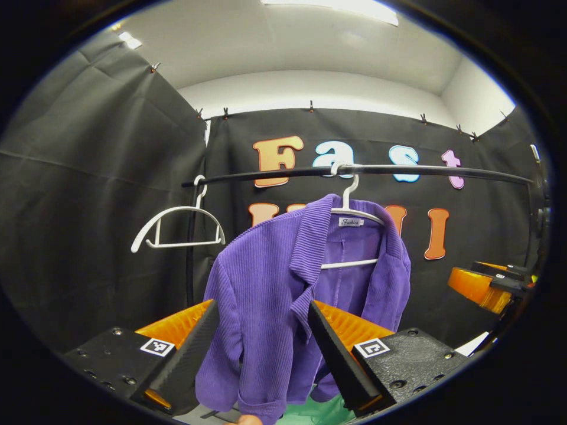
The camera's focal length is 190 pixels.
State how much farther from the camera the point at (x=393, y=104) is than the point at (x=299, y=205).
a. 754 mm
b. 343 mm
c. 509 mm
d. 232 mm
b
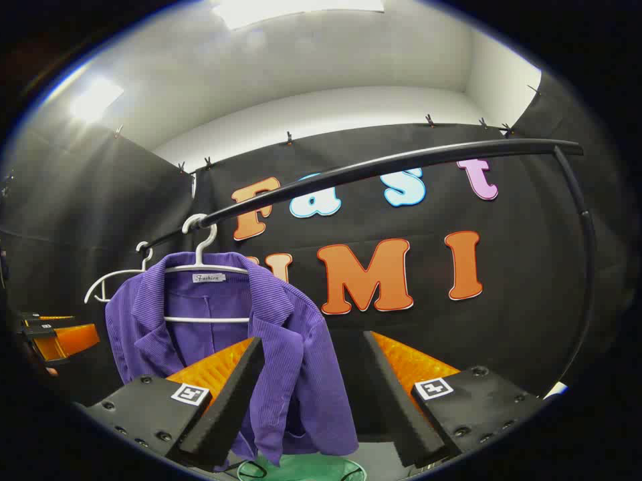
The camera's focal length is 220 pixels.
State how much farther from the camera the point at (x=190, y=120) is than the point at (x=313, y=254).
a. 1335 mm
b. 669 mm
b
